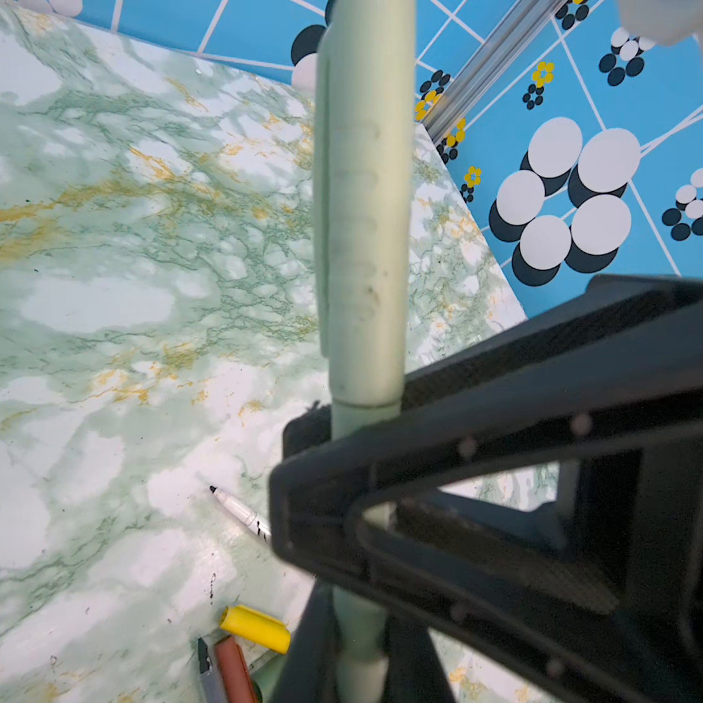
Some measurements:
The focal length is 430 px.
### From the camera's perspective, is 'to the left of the grey-green pen @ (212, 677)' a wrong description of where the pale green pen @ (352, 223) is?
yes

### If the pale green pen @ (352, 223) were pushed straight away from the grey-green pen @ (212, 677), which way would it move from the camera's view, right or left?
right

### Dragging both straight at the camera, does the yellow cap @ (250, 624) reach it after the pale green pen @ (352, 223)?
yes

### In a depth map where nearer surfaces are rendered brighter, which of the pale green pen @ (352, 223) or the white pen @ (233, 505) would appear darker?
the white pen

### Seen through the front of a slide of this image, which side holds the white pen @ (233, 505), right or left?
left

### Plotting raw top-origin pixel (x, y) centers on a standard y-up chart, which point sits nearer the chart's bottom, the pale green pen @ (352, 223) or the yellow cap @ (250, 624)?
the pale green pen

